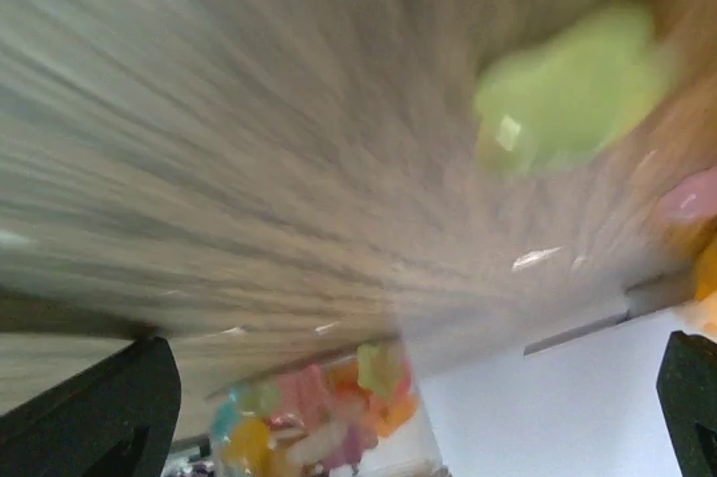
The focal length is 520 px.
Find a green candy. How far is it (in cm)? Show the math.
Location: (571, 99)
Opposite edges: (478, 141), (668, 48)
Apparent span = √((668 − 478)² + (141 − 48)²) = 212 px
True span ≈ 2.3 cm
Distance from the camera = focal length × true span / apparent span = 520 × 2.3 / 212 = 5.6 cm
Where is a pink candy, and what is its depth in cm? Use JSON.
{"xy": [707, 189], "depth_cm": 12.4}
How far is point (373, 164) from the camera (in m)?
0.06
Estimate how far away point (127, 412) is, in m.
0.08
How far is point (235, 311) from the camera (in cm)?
9.6
